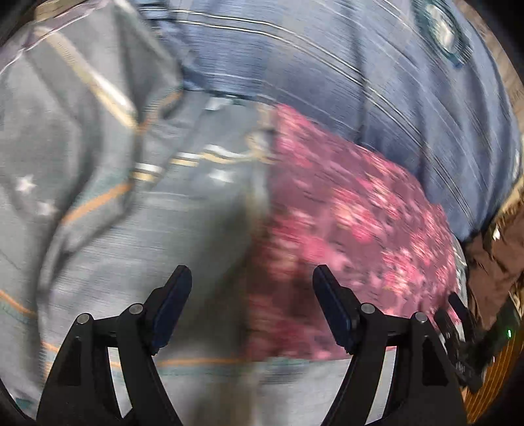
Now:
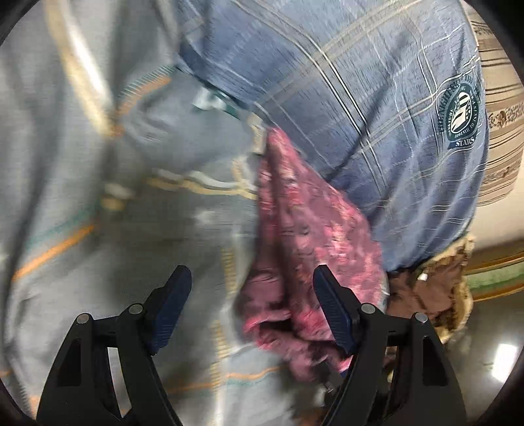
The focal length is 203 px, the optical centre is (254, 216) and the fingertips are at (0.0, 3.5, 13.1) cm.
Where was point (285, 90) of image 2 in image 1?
[276, 73]
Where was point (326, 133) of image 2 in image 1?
[331, 97]
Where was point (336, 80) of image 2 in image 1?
[311, 46]
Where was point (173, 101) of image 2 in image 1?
[188, 109]
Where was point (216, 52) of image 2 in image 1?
[208, 64]
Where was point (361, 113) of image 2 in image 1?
[349, 65]
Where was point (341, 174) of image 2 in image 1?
[367, 133]
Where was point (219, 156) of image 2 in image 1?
[233, 135]
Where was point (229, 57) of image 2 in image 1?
[219, 65]
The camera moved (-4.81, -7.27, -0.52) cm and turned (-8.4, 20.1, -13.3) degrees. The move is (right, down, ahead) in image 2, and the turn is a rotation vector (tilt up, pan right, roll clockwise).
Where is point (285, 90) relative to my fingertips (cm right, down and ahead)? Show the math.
In image 1: (276, 73)
Lens distortion: too large to triangulate
Depth ≈ 21.0 cm
Right of the camera ≈ 3.8 cm
Down from the camera ≈ -15.4 cm
Offset = (right, down, depth) - fingertips = (3.8, -15.4, 21.0) - (0.0, 3.5, 13.1) = (3.8, -18.9, 7.9) cm
Would the fingertips close on that exact spot? no
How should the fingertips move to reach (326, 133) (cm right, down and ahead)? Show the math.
In image 1: (331, 97)
Lens distortion: too large to triangulate
Depth ≈ 25.8 cm
Right of the camera ≈ 10.3 cm
Down from the camera ≈ -11.9 cm
Offset = (right, down, depth) - fingertips = (10.3, -11.9, 25.8) - (0.0, 3.5, 13.1) = (10.3, -15.4, 12.7) cm
Would the fingertips close on that exact spot? no
